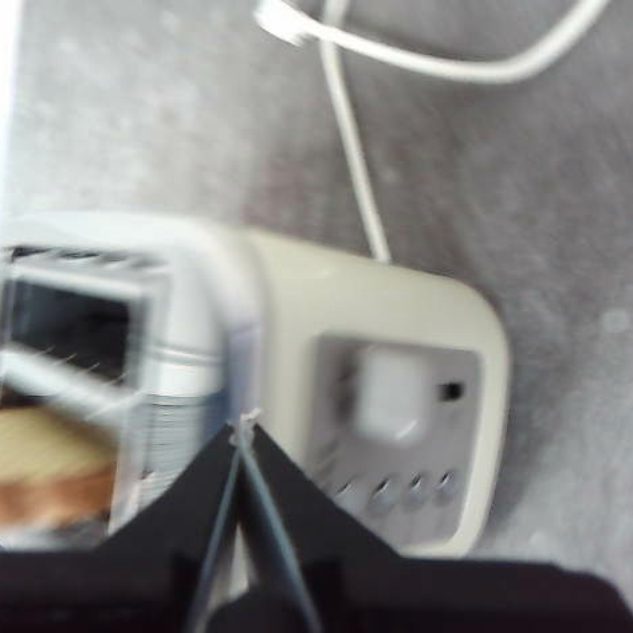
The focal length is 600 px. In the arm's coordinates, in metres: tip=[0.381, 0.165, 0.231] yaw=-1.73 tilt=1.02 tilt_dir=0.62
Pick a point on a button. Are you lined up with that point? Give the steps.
Button: at (386, 496)
Where the gripper would land if lowered vertically: (606, 472)
Error right in the picture: about -0.043 m
Error up in the picture: about -0.012 m
Picture right, in the arm's axes = (cos(yaw), sin(yaw)) = (cos(-1.73), sin(-1.73)) = (-0.159, -0.987)
Picture up, in the arm's axes = (-sin(yaw), cos(yaw)) = (0.987, -0.159)
Move = error right * picture right + error up * picture up = -0.043 * (-0.159, -0.987) + (-0.012) * (0.987, -0.159) = (-0.005, 0.044) m
Target = tip + move = (0.381, 0.165) + (-0.005, 0.044) = (0.376, 0.209) m
Length of the move = sqrt((-0.005)^2 + 0.044^2) = 0.044 m
Lined up (within 0.02 m)? 0.044 >= 0.02, so no
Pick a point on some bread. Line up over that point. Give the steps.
Bread: at (28, 466)
Where the gripper would land if lowered vertically: (606, 472)
Error right in the picture: about -0.133 m
Error up in the picture: about -0.003 m
Picture right, in the arm's axes = (cos(yaw), sin(yaw)) = (cos(-1.73), sin(-1.73)) = (-0.159, -0.987)
Picture up, in the arm's axes = (-sin(yaw), cos(yaw)) = (0.987, -0.159)
Move = error right * picture right + error up * picture up = -0.133 * (-0.159, -0.987) + (-0.003) * (0.987, -0.159) = (0.018, 0.132) m
Target = tip + move = (0.381, 0.165) + (0.018, 0.132) = (0.399, 0.297) m
Length of the move = sqrt(0.018^2 + 0.132^2) = 0.133 m
Lined up before moving (within 0.02 m)? 0.133 >= 0.02, so no
